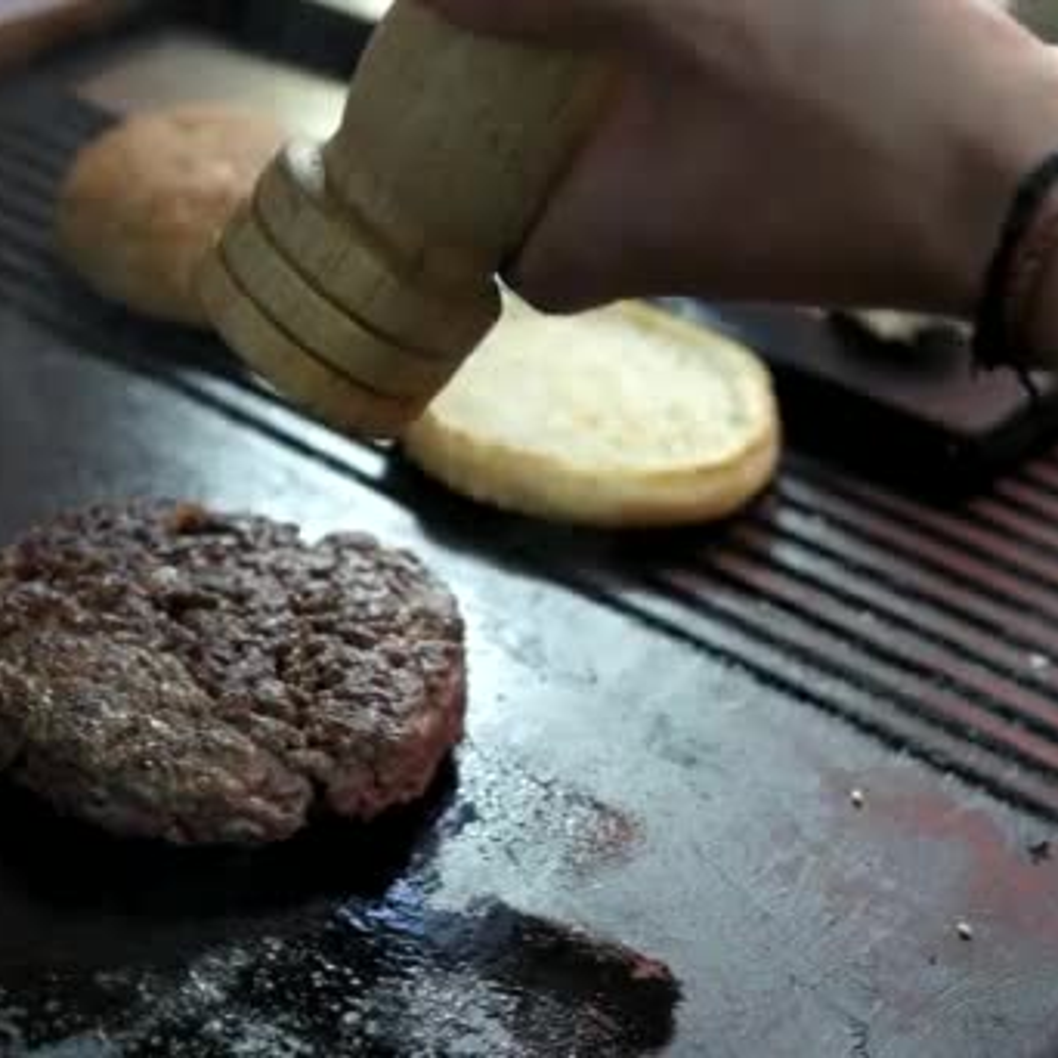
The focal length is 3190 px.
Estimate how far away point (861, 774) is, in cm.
76.8
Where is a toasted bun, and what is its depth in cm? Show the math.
Location: (604, 419)
Endpoints: (422, 419), (778, 422)
Size in the image = √((778 - 422)² + (422 - 419)²) = 356 px
Physical size ≈ 9.8 cm
Depth = focal length × physical size / size in the image = 3190 × 9.8 / 356 = 87.8 cm
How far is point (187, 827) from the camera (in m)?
0.69
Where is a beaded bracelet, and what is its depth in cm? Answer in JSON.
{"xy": [1034, 208], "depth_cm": 55.6}
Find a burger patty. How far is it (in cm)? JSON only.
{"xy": [205, 675], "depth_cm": 71.8}
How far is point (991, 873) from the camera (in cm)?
74.0
